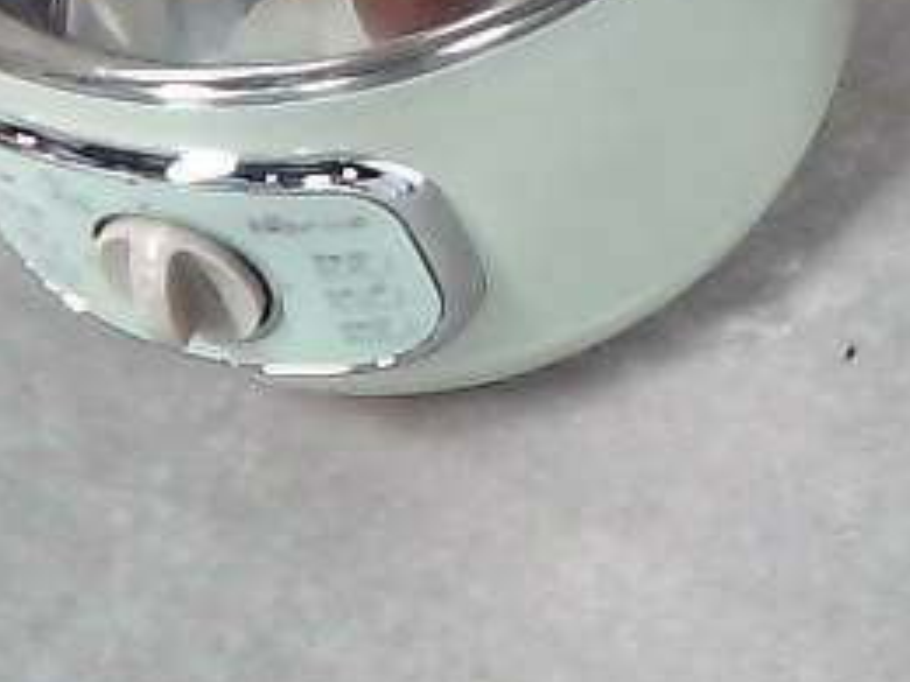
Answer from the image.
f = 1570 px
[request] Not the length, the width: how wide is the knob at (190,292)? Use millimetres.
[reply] 40 mm or so.
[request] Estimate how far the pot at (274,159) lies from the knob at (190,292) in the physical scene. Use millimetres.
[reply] roughly 43 mm
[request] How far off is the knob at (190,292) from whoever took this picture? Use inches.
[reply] Close to 13.9 in.
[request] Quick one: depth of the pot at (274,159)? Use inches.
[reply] Depth: 12.8 in.
